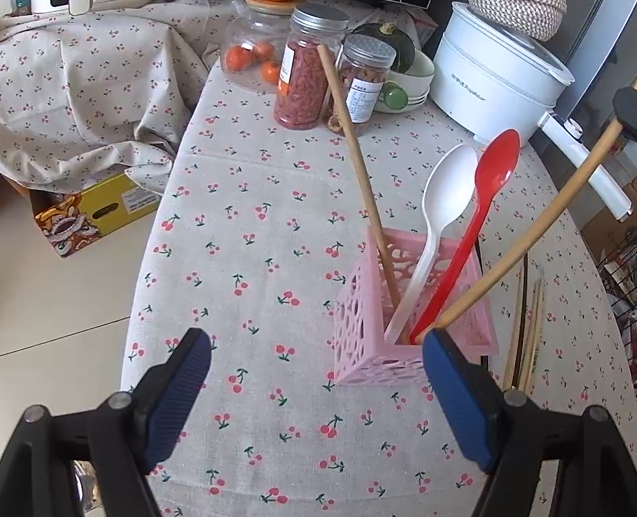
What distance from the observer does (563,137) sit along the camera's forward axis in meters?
0.376

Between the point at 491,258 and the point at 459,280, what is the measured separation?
0.171m

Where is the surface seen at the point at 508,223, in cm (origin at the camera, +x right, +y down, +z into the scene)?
(25.0, -4.4, 37.7)

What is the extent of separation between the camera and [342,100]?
0.474 ft

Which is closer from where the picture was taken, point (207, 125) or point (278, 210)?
point (278, 210)

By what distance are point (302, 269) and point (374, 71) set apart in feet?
0.742

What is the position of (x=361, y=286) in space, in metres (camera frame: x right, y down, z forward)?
(0.025, 0.016, 0.188)

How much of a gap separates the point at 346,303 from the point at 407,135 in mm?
292

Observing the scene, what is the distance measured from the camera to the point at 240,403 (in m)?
0.210

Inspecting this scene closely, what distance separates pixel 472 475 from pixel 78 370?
1.971ft

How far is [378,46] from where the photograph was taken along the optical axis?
1.002 ft

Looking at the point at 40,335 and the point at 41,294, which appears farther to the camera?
the point at 41,294

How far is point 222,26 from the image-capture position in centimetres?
41.8

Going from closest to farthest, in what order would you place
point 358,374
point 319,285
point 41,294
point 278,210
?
point 358,374, point 319,285, point 278,210, point 41,294

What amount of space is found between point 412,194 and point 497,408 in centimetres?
31.7

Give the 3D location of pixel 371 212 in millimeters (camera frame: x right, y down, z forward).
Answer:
(28, -24, 172)

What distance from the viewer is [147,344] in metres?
0.215

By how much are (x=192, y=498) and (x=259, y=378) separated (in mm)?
104

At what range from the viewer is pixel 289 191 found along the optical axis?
1.046 feet

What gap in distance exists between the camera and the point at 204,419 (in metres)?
0.198

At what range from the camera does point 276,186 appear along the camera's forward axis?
1.042 ft

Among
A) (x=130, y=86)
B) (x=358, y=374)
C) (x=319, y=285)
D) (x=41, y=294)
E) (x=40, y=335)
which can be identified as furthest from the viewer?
(x=41, y=294)

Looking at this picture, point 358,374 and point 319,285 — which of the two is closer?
point 358,374
